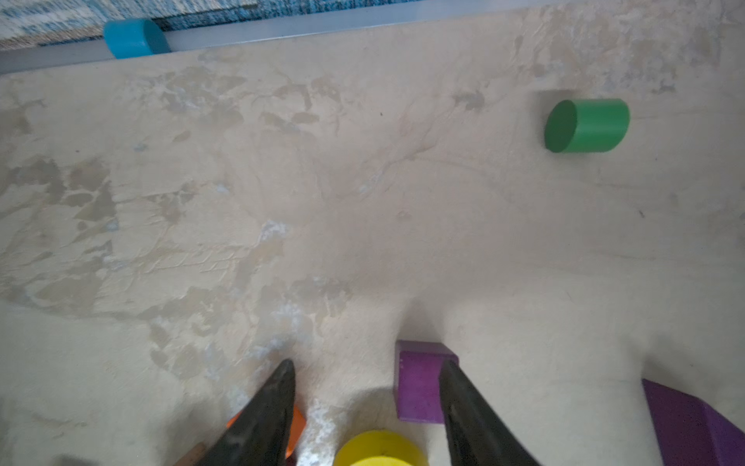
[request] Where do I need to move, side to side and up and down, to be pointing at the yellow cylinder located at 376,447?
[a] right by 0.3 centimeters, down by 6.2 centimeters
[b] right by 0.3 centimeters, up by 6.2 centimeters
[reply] [a]
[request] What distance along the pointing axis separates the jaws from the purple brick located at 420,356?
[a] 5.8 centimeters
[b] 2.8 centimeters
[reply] [b]
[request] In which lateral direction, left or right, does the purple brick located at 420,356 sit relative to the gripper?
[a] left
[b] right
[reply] [b]
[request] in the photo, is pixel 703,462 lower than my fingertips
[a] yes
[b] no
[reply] [a]
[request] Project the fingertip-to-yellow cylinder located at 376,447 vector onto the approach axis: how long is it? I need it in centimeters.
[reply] 1.0 centimeters
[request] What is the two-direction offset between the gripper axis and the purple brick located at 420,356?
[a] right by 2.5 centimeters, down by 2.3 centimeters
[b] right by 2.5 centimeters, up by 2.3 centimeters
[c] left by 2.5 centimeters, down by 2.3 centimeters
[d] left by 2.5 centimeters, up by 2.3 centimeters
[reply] [a]
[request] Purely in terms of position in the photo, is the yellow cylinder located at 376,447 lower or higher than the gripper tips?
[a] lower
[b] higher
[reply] [a]
